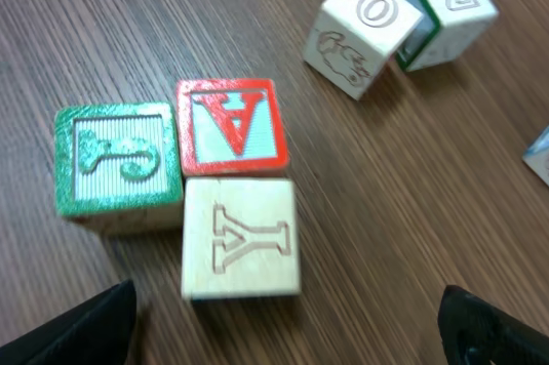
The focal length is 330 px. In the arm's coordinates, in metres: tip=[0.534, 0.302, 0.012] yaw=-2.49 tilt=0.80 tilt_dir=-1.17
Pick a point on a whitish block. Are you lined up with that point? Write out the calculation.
Whitish block: at (363, 27)
Where the gripper would land if lowered vertically: (287, 301)
Gap right in the image ≈ 0.025 m
Gap up in the image ≈ 0.093 m
Image right, in the arm's axes = (cos(yaw), sin(yaw)) = (cos(-2.49), sin(-2.49)) = (-0.795, -0.606)
Image up, in the arm's axes = (-sin(yaw), cos(yaw)) = (0.606, -0.795)
Move = gap right * image right + gap up * image up = 0.025 * (-0.795, -0.606) + 0.093 * (0.606, -0.795) = (0.036, -0.089) m
Target = tip + move = (0.534, 0.302) + (0.036, -0.089) = (0.570, 0.213) m
Length of the move = sqrt(0.036^2 + (-0.089)^2) = 0.096 m
Lined up (within 0.02 m)? 0.096 >= 0.02, so no
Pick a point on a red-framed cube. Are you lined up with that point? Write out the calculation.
Red-framed cube: at (231, 132)
Where the gripper would land if lowered vertically: (287, 301)
Gap right in the image ≈ -0.020 m
Gap up in the image ≈ 0.047 m
Image right, in the arm's axes = (cos(yaw), sin(yaw)) = (cos(-2.49), sin(-2.49)) = (-0.795, -0.606)
Image up, in the arm's axes = (-sin(yaw), cos(yaw)) = (0.606, -0.795)
Move = gap right * image right + gap up * image up = -0.020 * (-0.795, -0.606) + 0.047 * (0.606, -0.795) = (0.044, -0.025) m
Target = tip + move = (0.534, 0.302) + (0.044, -0.025) = (0.578, 0.277) m
Length of the move = sqrt(0.044^2 + (-0.025)^2) = 0.051 m
Lined up (within 0.02 m)? 0.051 >= 0.02, so no
